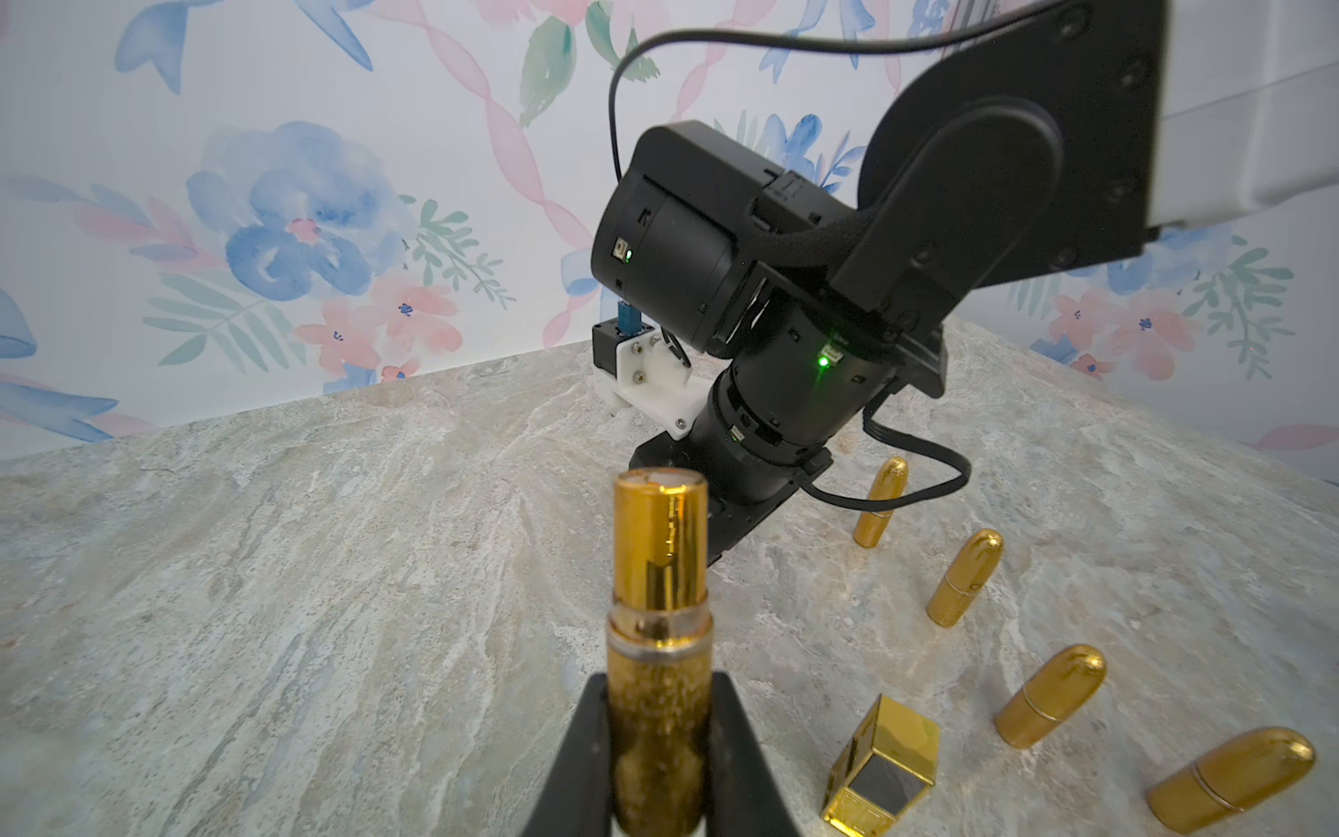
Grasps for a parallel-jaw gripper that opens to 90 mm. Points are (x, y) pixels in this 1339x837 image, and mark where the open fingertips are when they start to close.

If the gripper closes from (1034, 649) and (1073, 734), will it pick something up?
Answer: Yes

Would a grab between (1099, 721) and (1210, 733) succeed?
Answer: No

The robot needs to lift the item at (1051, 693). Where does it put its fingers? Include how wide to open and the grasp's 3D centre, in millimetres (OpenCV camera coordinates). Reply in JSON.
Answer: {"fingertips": [[1049, 642], [1057, 747]], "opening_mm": 56, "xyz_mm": [194, 123, 231]}

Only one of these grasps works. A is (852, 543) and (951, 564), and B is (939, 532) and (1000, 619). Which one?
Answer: B

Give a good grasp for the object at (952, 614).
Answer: [[919, 562], [1022, 584]]

